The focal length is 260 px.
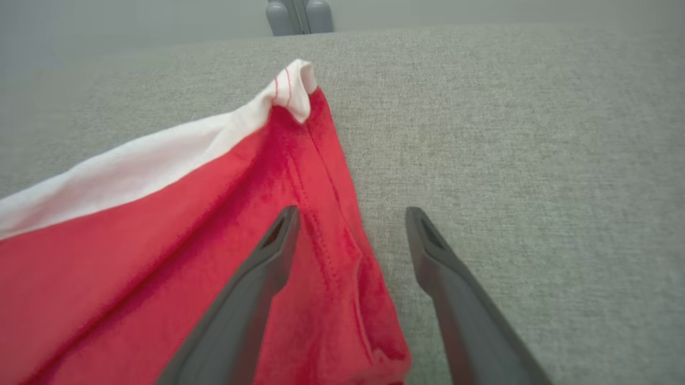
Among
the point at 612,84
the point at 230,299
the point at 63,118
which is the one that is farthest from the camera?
the point at 63,118

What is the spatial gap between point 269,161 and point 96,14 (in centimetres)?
63.2

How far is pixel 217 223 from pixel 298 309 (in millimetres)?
52

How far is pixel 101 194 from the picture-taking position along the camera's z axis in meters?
0.120

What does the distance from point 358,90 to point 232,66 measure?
0.305ft

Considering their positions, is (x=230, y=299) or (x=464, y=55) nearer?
(x=230, y=299)

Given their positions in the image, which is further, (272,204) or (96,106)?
(96,106)

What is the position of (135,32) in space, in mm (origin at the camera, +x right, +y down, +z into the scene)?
(-401, -309, 494)

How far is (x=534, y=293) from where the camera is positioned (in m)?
0.098

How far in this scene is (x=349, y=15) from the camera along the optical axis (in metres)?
0.433

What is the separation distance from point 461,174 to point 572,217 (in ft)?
0.157

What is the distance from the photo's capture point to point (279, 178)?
122 mm

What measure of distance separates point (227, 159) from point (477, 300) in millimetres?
108

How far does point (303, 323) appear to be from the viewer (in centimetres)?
9.7

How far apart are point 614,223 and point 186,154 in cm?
18.9

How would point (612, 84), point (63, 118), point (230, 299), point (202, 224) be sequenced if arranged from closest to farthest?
1. point (230, 299)
2. point (202, 224)
3. point (612, 84)
4. point (63, 118)

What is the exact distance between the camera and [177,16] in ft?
1.507

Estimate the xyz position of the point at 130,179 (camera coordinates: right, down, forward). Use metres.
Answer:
(-0.099, -0.005, 0.121)

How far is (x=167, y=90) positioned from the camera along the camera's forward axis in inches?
6.79

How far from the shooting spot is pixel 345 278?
10.2 cm

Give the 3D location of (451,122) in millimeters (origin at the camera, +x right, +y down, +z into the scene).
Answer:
(57, -35, 136)

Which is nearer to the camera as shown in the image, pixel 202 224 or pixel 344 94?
pixel 202 224

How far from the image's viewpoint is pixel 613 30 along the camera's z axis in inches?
6.39
